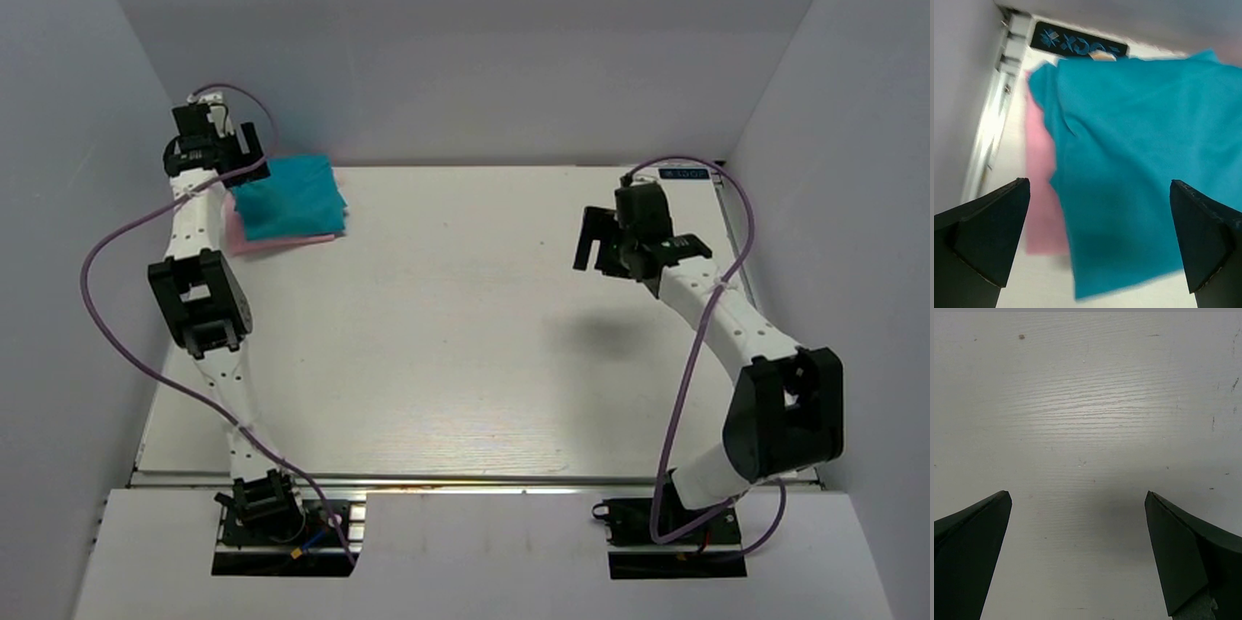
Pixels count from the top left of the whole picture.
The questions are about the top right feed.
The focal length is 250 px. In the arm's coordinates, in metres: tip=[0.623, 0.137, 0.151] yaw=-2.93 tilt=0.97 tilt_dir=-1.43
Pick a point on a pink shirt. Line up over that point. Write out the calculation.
Pink shirt: pixel (1042, 192)
Where the gripper would land: (1092, 181)
Offset right in the picture ≈ -0.053 m
Offset up in the picture ≈ -0.013 m
Picture right, in the arm's axes = (cos(yaw), sin(yaw)) = (cos(-2.93), sin(-2.93)) = (-0.978, -0.210)
Picture up, in the arm's axes = (-sin(yaw), cos(yaw)) = (0.210, -0.978)
Move = offset right * picture right + offset up * picture up = -0.053 * (-0.978, -0.210) + (-0.013) * (0.210, -0.978) = (0.049, 0.024) m
Goal = tip + move = (0.623, 0.137) + (0.049, 0.024) = (0.672, 0.161) m
Length of the move = sqrt(0.049^2 + 0.024^2) = 0.055 m
Lined up before moving (within 0.02 m)? 0.055 >= 0.02, so no
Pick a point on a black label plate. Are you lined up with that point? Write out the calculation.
Black label plate: pixel (1079, 45)
Where the gripper would land: (1092, 181)
Offset right in the picture ≈ -0.015 m
Offset up in the picture ≈ 0.149 m
Picture right, in the arm's axes = (cos(yaw), sin(yaw)) = (cos(-2.93), sin(-2.93)) = (-0.978, -0.210)
Picture up, in the arm's axes = (-sin(yaw), cos(yaw)) = (0.210, -0.978)
Move = offset right * picture right + offset up * picture up = -0.015 * (-0.978, -0.210) + 0.149 * (0.210, -0.978) = (0.046, -0.143) m
Goal = tip + move = (0.623, 0.137) + (0.046, -0.143) = (0.669, -0.006) m
Length of the move = sqrt(0.046^2 + (-0.143)^2) = 0.150 m
Lined up (within 0.02 m)? 0.150 >= 0.02, so no
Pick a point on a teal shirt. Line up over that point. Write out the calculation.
Teal shirt: pixel (1164, 154)
Where the gripper would land: (1092, 181)
Offset right in the picture ≈ 0.071 m
Offset up in the picture ≈ 0.027 m
Picture right, in the arm's axes = (cos(yaw), sin(yaw)) = (cos(-2.93), sin(-2.93)) = (-0.978, -0.210)
Picture up, in the arm's axes = (-sin(yaw), cos(yaw)) = (0.210, -0.978)
Move = offset right * picture right + offset up * picture up = 0.071 * (-0.978, -0.210) + 0.027 * (0.210, -0.978) = (-0.064, -0.041) m
Goal = tip + move = (0.623, 0.137) + (-0.064, -0.041) = (0.559, 0.096) m
Length of the move = sqrt((-0.064)^2 + (-0.041)^2) = 0.076 m
Lined up before moving (within 0.02 m)? 0.076 >= 0.02, so no
